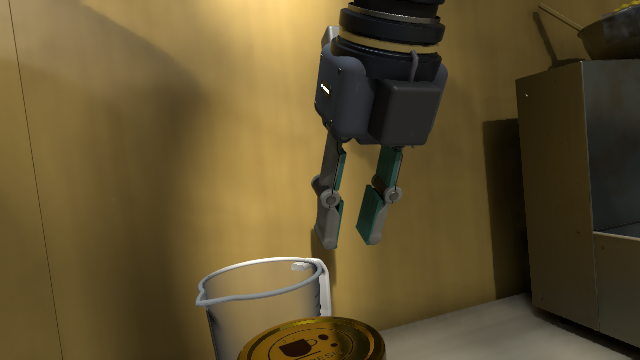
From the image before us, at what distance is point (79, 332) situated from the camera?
382 millimetres

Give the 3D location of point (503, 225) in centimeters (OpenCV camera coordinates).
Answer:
(25.9, 6.4, 54.4)

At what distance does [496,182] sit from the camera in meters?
0.538

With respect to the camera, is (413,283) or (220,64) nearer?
(220,64)

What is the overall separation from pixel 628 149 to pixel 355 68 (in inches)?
14.15

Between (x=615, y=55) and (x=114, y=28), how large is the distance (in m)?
0.564

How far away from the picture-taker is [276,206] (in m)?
0.442

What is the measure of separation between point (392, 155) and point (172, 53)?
0.880 ft

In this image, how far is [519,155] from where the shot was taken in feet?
1.804

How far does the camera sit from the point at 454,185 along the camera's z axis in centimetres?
51.7

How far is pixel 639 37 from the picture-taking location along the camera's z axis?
431mm

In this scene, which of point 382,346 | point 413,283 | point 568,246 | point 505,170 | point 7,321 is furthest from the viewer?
point 505,170

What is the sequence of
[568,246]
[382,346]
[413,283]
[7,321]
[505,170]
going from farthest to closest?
[505,170] > [413,283] > [568,246] > [7,321] > [382,346]

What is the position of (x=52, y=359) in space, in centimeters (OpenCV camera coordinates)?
(-26.1, 17.5, 37.6)

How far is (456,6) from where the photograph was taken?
20.15 inches

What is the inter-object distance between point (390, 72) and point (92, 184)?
0.321 meters

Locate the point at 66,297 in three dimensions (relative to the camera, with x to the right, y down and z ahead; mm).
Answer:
(-249, 115, 378)

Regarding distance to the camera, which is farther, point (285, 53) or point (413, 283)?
point (413, 283)

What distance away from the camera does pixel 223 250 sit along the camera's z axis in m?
0.424

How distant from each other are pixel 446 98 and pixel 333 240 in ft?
1.007

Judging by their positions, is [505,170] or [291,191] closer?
[291,191]

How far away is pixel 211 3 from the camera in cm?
41.5

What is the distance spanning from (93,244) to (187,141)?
5.42 inches
